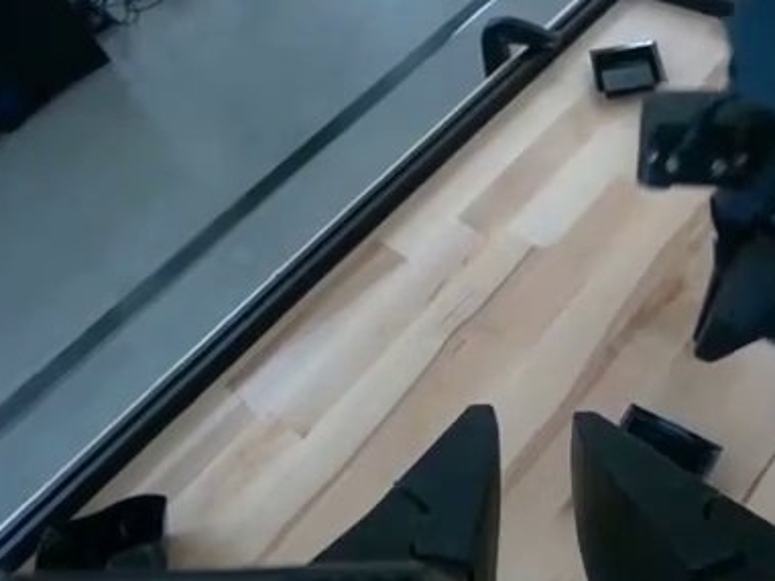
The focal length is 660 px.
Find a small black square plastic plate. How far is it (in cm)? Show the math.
Position in the image: (625, 66)
Edges: (595, 75), (662, 64)
Apparent size = √((662 - 595)² + (75 - 64)²) = 68 px
Real size ≈ 6.1 cm
Distance from the camera = focal length × real size / apparent size = 660 × 6.1 / 68 = 59.2 cm
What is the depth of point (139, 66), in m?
2.409
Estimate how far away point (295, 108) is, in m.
2.113
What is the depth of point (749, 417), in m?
0.427
